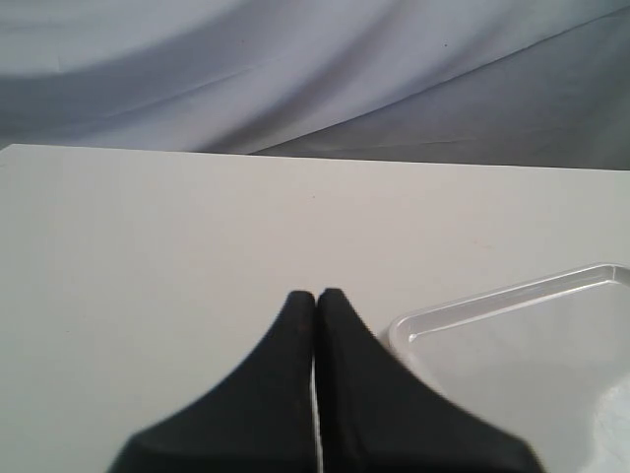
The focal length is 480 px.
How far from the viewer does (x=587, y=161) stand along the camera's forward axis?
1.292m

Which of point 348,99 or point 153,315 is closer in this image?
point 153,315

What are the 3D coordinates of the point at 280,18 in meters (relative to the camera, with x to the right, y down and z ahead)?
(-0.073, -0.433, 1.076)

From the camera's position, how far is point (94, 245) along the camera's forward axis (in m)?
0.519

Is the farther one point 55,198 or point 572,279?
point 55,198

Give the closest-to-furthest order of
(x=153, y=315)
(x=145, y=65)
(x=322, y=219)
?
1. (x=153, y=315)
2. (x=322, y=219)
3. (x=145, y=65)

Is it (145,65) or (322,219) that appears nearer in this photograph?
(322,219)

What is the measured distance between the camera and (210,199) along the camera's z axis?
60.9cm

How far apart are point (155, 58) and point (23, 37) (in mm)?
268

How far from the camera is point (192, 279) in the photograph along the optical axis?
464 millimetres

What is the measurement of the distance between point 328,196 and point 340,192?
0.72 inches

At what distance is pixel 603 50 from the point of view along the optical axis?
1144mm

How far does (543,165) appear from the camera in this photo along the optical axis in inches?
51.23

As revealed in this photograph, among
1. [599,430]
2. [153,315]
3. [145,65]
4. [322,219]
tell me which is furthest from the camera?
[145,65]

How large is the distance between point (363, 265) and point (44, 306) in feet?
0.961

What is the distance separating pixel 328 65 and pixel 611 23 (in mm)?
649

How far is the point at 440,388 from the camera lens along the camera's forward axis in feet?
1.137

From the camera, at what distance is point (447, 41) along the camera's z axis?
1.116 m

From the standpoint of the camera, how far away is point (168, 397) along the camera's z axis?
0.344m

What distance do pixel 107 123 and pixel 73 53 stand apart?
0.173 meters

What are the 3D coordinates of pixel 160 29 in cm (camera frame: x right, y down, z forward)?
(-33.2, -40.5, 106.7)

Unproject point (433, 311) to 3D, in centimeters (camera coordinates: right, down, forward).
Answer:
(10.2, 8.2, 41.1)

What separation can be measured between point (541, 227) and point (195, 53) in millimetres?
860
